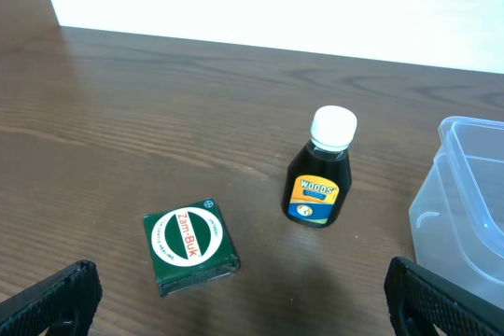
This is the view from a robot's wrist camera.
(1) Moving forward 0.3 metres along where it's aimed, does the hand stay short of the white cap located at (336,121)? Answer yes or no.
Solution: no
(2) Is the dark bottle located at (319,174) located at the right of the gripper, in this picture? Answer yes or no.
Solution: yes
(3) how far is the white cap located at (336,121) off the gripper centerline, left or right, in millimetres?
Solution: right: 72
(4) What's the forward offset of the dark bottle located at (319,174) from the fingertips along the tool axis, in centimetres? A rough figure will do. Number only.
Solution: 14
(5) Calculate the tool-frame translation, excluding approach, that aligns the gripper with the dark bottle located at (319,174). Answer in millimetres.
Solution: right: 67, down: 36
